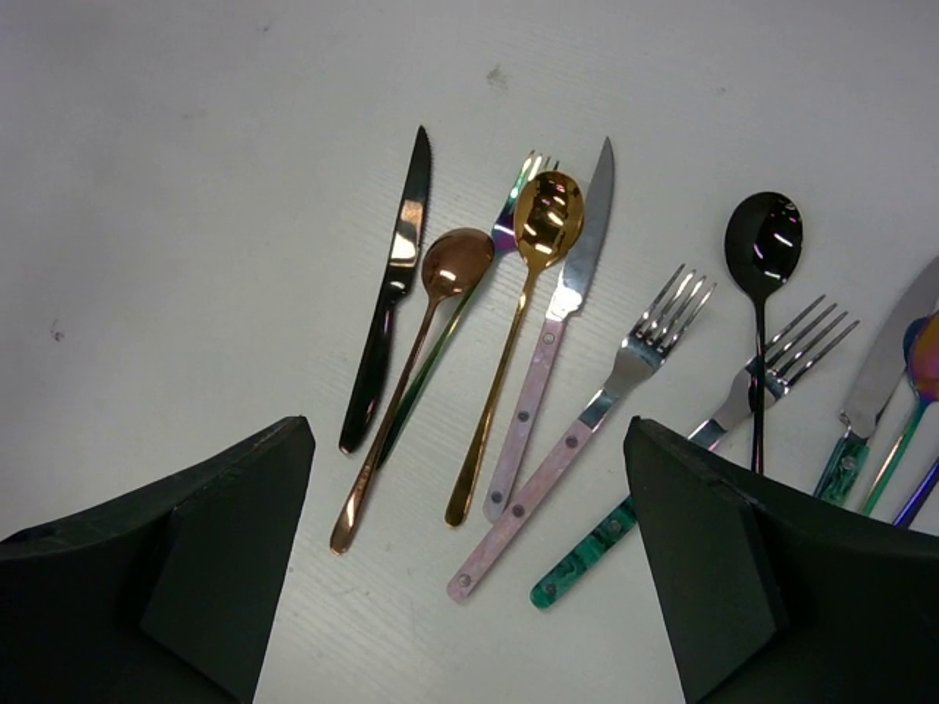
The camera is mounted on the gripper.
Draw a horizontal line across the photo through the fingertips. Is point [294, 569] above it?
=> No
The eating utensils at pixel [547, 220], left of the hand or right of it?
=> Right
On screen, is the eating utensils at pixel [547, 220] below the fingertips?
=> No
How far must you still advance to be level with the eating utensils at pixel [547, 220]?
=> 18.7 cm
